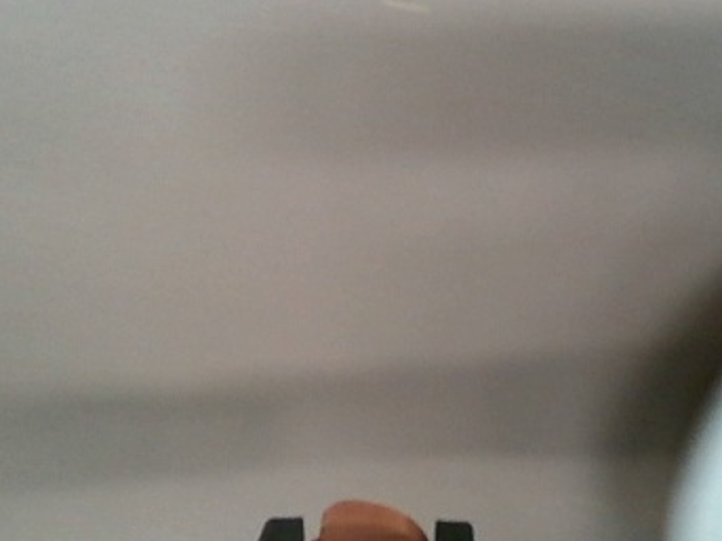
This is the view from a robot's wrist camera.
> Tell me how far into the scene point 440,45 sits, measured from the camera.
0.195 metres, roughly.
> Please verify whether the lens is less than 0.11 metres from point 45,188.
No
